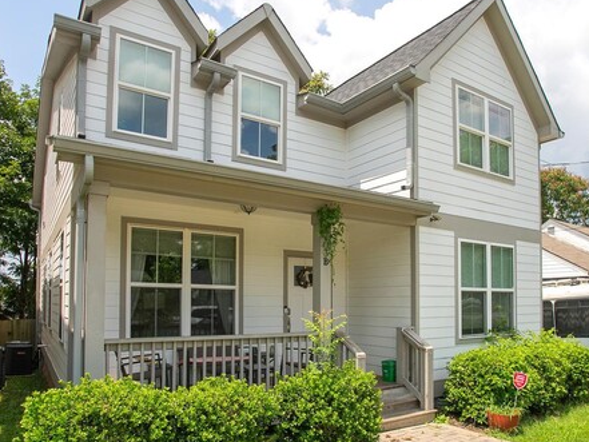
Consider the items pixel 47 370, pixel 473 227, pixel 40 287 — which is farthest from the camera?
pixel 40 287

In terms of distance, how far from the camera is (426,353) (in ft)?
25.0

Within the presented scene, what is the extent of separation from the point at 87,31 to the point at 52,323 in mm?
6833

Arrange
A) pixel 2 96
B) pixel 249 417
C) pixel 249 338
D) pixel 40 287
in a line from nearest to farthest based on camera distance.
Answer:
pixel 249 417, pixel 249 338, pixel 40 287, pixel 2 96

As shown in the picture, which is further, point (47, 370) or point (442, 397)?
point (47, 370)

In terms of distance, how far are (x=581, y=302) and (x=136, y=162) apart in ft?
35.4

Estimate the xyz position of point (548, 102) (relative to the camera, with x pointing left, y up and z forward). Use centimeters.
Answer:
(-575, 269, 1100)

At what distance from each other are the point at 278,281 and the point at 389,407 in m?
3.09

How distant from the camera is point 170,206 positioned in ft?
27.1

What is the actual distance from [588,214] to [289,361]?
125 ft

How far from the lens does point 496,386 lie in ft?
24.1

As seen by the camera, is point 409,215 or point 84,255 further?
point 409,215

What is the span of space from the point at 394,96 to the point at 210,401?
21.3ft

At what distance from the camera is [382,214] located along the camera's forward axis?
8103 mm

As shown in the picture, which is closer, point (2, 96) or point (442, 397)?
point (442, 397)

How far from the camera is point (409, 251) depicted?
337 inches

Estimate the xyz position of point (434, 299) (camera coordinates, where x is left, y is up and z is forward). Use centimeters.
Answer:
(-247, -139, 859)

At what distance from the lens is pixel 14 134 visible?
25001mm

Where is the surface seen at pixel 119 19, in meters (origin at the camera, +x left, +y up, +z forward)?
(2.79, 3.22, 8.08)

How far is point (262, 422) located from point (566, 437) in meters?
4.27

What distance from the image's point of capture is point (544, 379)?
25.5 feet

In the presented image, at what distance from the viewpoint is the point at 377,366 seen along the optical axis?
29.6 ft

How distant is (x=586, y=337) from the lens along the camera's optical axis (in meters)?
11.3
